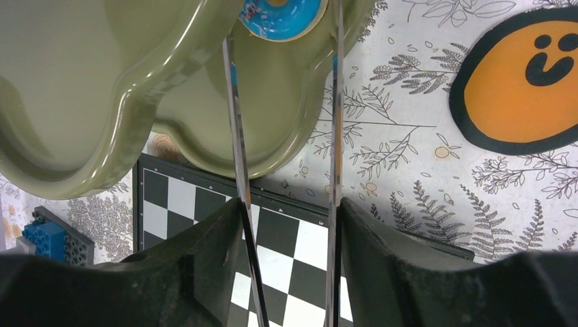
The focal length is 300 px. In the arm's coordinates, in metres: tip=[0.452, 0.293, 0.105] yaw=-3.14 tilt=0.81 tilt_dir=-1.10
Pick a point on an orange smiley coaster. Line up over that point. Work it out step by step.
Orange smiley coaster: at (514, 85)
Spot straight below the gripper: (343, 170)
Error right in the image ≈ 0.107 m
Error up in the image ≈ 0.061 m
Image right, in the arm's axes = (cos(yaw), sin(yaw)) = (cos(-3.14), sin(-3.14)) = (-1.000, -0.002)
Image up, in the arm's axes = (-sin(yaw), cos(yaw)) = (0.002, -1.000)
Move = error right * image right + error up * image up = 0.107 * (-1.000, -0.002) + 0.061 * (0.002, -1.000) = (-0.107, -0.061) m
Goal = tip + move = (0.452, 0.293) + (-0.107, -0.061) = (0.345, 0.232) m
Distance to move = sqrt((-0.107)^2 + (-0.061)^2) = 0.123 m
Lined up before the move (within 0.02 m)? 0.123 >= 0.02, so no
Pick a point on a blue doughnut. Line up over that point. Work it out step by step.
Blue doughnut: at (279, 23)
Spot straight below the gripper: (343, 170)
Error right in the image ≈ -0.017 m
Error up in the image ≈ 0.094 m
Image right, in the arm's axes = (cos(yaw), sin(yaw)) = (cos(-3.14), sin(-3.14)) = (-1.000, -0.002)
Image up, in the arm's axes = (-sin(yaw), cos(yaw)) = (0.002, -1.000)
Move = error right * image right + error up * image up = -0.017 * (-1.000, -0.002) + 0.094 * (0.002, -1.000) = (0.017, -0.094) m
Goal = tip + move = (0.452, 0.293) + (0.017, -0.094) = (0.469, 0.199) m
Distance to move = sqrt(0.017^2 + (-0.094)^2) = 0.096 m
Lined up before the move (within 0.02 m)? 0.096 >= 0.02, so no
